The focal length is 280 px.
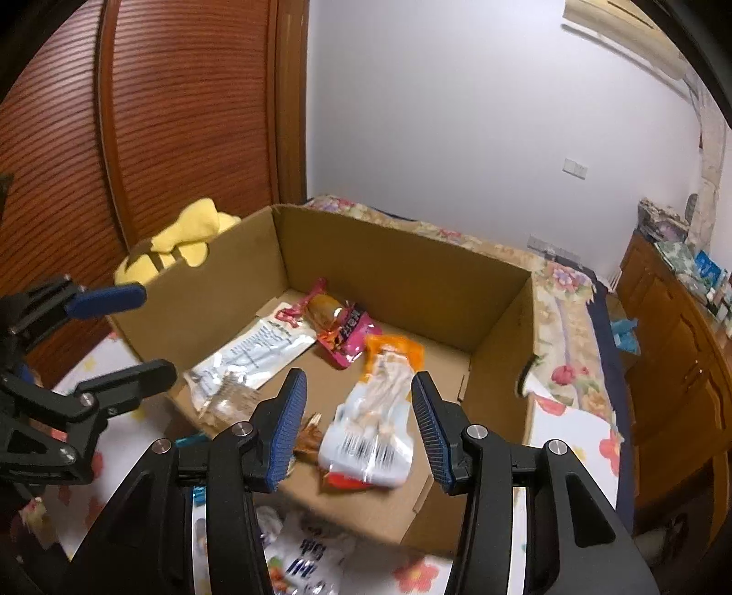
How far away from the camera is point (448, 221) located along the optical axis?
6.221 feet

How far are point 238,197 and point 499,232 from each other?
1660mm

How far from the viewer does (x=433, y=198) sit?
184.5cm

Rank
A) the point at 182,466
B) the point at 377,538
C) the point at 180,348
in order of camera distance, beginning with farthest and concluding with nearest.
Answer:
1. the point at 180,348
2. the point at 377,538
3. the point at 182,466

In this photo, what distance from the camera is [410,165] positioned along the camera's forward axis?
176.6 cm

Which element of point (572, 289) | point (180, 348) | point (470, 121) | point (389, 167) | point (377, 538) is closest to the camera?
point (377, 538)

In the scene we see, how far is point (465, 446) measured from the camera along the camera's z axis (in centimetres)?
7.2

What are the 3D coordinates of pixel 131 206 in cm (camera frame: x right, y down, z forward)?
(-66.7, -28.3, 59.2)

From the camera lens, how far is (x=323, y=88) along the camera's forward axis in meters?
1.622

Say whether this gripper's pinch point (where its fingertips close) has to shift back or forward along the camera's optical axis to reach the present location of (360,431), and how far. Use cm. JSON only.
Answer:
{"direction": "forward", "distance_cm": 7.2}

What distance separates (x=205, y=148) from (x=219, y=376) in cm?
87.7

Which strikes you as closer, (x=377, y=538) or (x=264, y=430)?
(x=264, y=430)

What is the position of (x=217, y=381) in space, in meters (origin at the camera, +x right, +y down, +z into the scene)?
(-0.139, 0.078, 0.247)

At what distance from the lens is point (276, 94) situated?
893 millimetres

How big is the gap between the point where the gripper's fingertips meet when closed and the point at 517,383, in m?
0.107

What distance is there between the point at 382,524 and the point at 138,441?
0.825 ft

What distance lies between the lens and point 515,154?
4.562 ft

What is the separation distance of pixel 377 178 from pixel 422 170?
35.7 centimetres

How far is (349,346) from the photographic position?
0.311m

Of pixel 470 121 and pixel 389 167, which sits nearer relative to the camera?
pixel 470 121

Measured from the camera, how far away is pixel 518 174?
4.780 ft

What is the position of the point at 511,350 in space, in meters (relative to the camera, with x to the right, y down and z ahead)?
(0.120, 0.037, 0.197)

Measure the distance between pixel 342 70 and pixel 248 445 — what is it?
2.202 metres

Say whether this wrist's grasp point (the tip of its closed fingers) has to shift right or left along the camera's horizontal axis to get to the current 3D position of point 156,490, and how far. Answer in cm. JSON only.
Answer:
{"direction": "left", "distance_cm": 5.3}

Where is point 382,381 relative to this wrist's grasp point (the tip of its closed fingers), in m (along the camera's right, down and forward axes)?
(0.021, 0.036, 0.125)

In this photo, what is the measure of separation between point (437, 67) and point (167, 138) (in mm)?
1589

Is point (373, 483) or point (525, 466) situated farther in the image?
point (373, 483)
